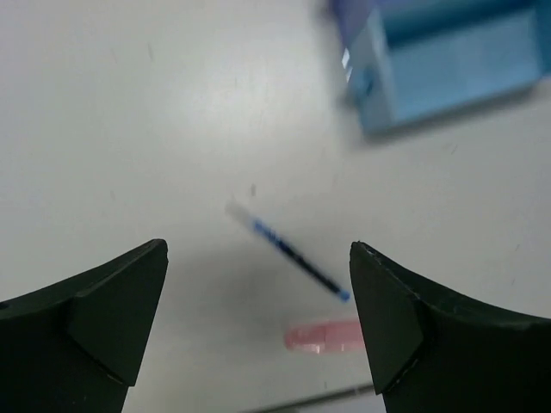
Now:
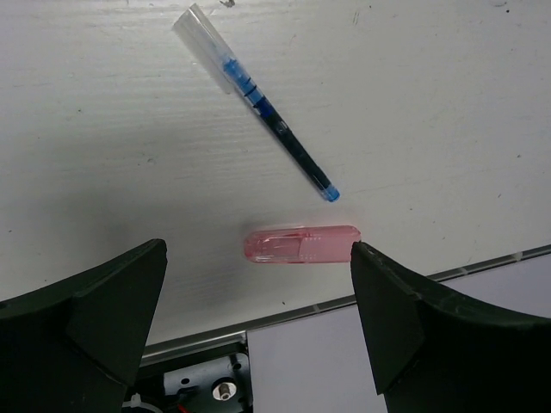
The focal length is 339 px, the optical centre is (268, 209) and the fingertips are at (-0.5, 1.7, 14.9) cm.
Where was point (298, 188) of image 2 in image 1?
[317, 293]
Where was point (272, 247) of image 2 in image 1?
[306, 337]
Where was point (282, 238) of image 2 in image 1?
[312, 331]
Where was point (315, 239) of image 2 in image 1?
[336, 330]
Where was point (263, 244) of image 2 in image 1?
[298, 336]
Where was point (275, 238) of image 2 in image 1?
[306, 331]
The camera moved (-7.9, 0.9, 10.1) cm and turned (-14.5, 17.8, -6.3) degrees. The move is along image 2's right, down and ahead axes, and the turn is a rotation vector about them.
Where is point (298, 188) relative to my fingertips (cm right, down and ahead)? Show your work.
In image 1: (317, 293)
Lens distortion: small
Corrected for the turn = (317, 293) rotated by (14.5, -17.8, 6.3) degrees = (206, 204)
Parallax in x = 206 - 298 = -92 px
Pixels from centre = 206 - 268 = -62 px
Depth = (focal length * move right - pixels from centre * move ahead) / parallax = (339 * (-7.9) - (-62) * 10.1) / (-92) = (-2678.1 - (-626.2)) / (-92) = -2051.9 / (-92) = 22.3 cm
Right of the camera = (x - centre x) * depth / focal length = (298 - 268) * 22.3 / 339 = 2.0 cm
Down from the camera = (y - centre y) * depth / focal length = (188 - 209) * 22.3 / 339 = -1.4 cm
Offset = (right, down, depth) - fingertips = (2.0, -1.4, 22.3) - (-0.5, 1.7, 14.9) = (2.5, -3.1, 7.4) cm
Between the fingers? no
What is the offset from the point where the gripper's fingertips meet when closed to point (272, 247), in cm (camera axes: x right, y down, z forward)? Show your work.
In image 1: (306, 337)
Lens distortion: small
Corrected for the turn = (306, 337) rotated by (14.5, -17.8, 6.3) degrees = (191, 244)
Parallax in x = 191 - 272 = -81 px
Pixels from centre = 191 - 268 = -77 px
Depth = (focal length * move right - pixels from centre * move ahead) / parallax = (339 * (-7.9) - (-77) * 10.1) / (-81) = (-2678.1 - (-777.7)) / (-81) = -1900.4 / (-81) = 23.5 cm
Right of the camera = (x - centre x) * depth / focal length = (272 - 268) * 23.5 / 339 = 0.3 cm
Down from the camera = (y - centre y) * depth / focal length = (247 - 209) * 23.5 / 339 = 2.6 cm
Offset = (right, down, depth) - fingertips = (0.3, 2.6, 23.5) - (-0.5, 1.7, 14.9) = (0.8, 0.9, 8.6) cm
Between the fingers? no
